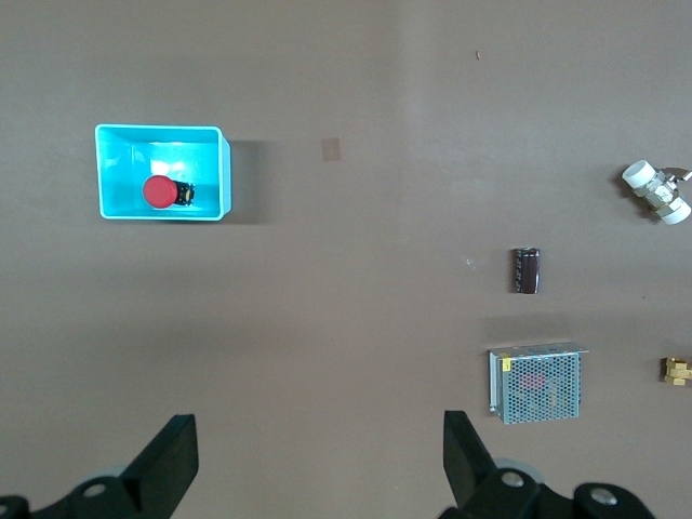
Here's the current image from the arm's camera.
(1) Measuring x from the photo's centre, increasing to the right, is the cyan plastic bin at 133,151's horizontal error negative or positive?
Solution: negative
(2) Reading the photo right to left like a line of Arabic text, do you come to the red button at 159,188 after or before the photo's centre?
Solution: after
